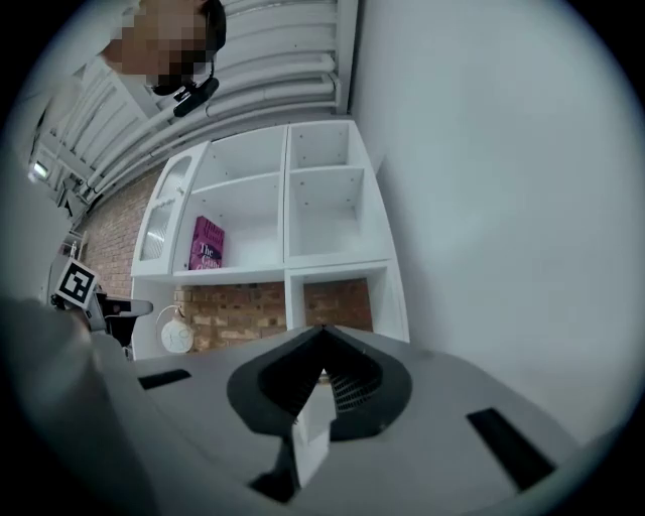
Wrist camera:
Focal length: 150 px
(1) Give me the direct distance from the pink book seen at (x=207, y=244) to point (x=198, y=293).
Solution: 13.6 in
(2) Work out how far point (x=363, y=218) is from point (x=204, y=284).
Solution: 31.5 in
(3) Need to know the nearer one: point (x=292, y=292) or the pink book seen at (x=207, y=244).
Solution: point (x=292, y=292)
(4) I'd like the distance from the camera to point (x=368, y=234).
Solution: 21.2 in
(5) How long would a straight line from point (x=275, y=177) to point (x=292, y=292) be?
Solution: 15.5 in
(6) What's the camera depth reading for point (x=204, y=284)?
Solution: 24.6 in
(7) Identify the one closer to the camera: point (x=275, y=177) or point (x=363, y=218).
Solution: point (x=275, y=177)
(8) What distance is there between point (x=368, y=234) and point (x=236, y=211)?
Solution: 23.3 in
